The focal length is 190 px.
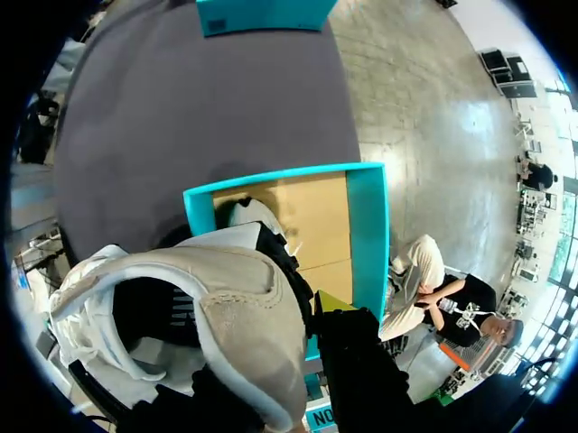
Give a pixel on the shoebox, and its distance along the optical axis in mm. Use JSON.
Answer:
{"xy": [367, 234], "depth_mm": 362}

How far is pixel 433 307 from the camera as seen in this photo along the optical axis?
90.6 cm

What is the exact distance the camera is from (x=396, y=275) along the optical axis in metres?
1.322

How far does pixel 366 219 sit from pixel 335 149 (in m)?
0.169

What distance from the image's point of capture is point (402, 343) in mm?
1626

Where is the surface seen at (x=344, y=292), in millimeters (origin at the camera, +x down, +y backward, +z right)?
(188, -472, 114)

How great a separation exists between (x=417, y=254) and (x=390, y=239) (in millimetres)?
536

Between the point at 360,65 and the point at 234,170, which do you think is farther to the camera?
the point at 360,65

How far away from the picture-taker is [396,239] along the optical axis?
1.486 meters

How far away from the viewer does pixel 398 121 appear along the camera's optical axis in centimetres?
126.8

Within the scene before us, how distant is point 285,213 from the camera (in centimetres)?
39.2

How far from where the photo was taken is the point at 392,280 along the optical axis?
1.342 m

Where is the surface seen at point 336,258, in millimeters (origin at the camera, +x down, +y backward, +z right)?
(87, -443, 83)

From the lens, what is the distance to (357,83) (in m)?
1.121

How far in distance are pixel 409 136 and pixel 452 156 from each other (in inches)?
29.72

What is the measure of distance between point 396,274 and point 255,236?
1.461 meters

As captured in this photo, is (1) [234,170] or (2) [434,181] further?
(2) [434,181]

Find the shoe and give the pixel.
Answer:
(226,307)

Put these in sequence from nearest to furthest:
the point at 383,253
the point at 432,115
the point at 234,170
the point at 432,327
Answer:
the point at 383,253 < the point at 234,170 < the point at 432,115 < the point at 432,327
